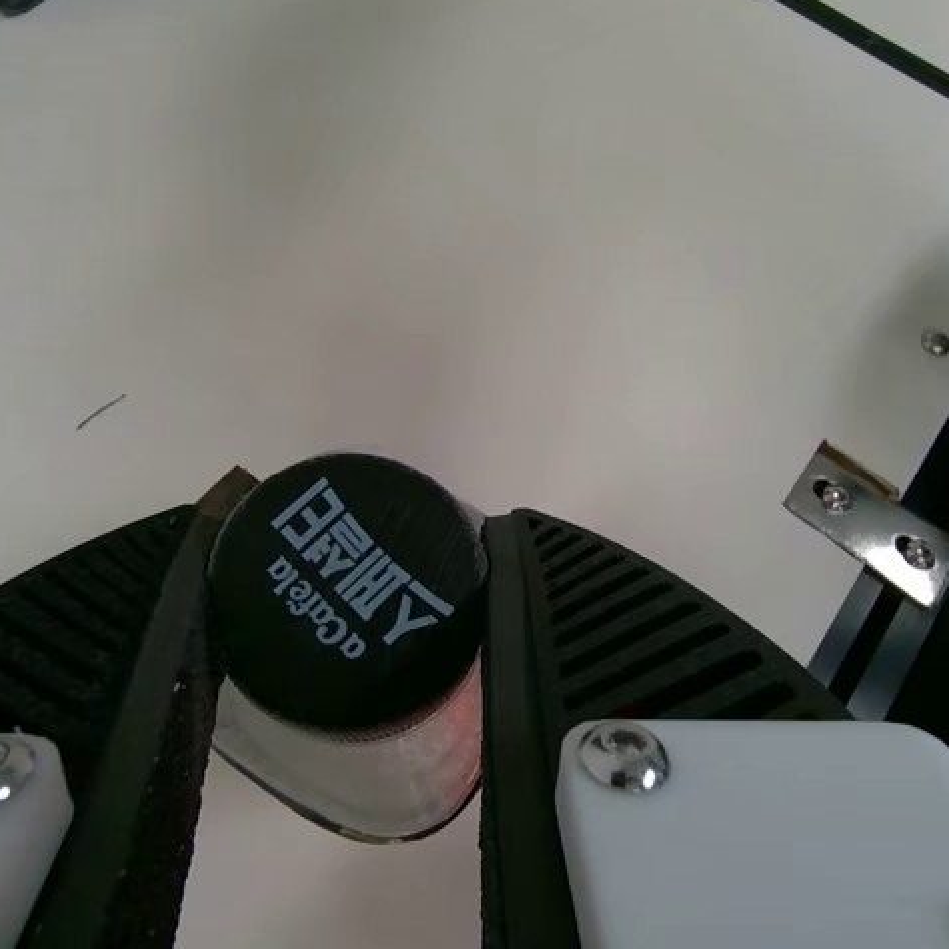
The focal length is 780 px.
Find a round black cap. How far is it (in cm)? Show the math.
Position in the image: (350, 568)
Endpoints: (347, 454), (347, 732)
Apparent size = 732 - 454 = 278 px
Real size ~ 3.9 cm
Depth = focal length * real size / apparent size = 780 * 3.9 / 278 = 10.9 cm
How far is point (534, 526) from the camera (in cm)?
12.3
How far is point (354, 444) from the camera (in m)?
0.316
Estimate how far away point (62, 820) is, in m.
0.068
